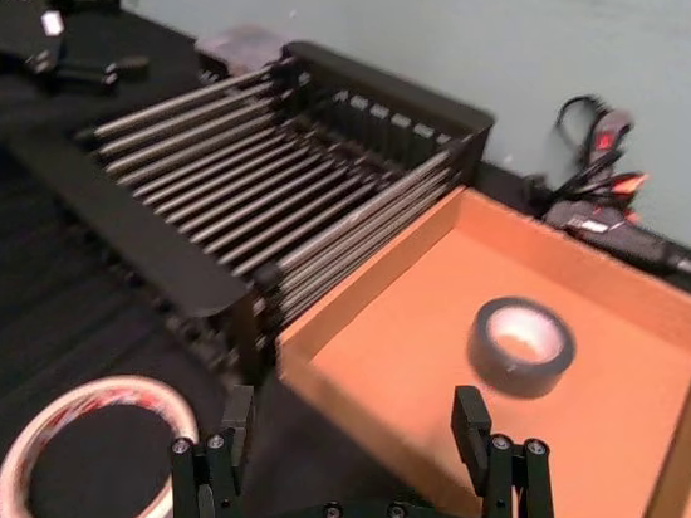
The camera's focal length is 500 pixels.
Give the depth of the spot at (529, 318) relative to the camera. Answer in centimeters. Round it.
Maybe 31 centimeters.
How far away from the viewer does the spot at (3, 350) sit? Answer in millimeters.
Its depth is about 300 millimeters.
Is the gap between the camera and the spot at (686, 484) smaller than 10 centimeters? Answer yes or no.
No
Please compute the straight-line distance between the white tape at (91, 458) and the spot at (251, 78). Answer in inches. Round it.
The distance is about 13 inches.
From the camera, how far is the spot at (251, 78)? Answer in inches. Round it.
That's 17 inches.
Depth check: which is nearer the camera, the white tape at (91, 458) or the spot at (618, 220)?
The white tape at (91, 458) sits closer.
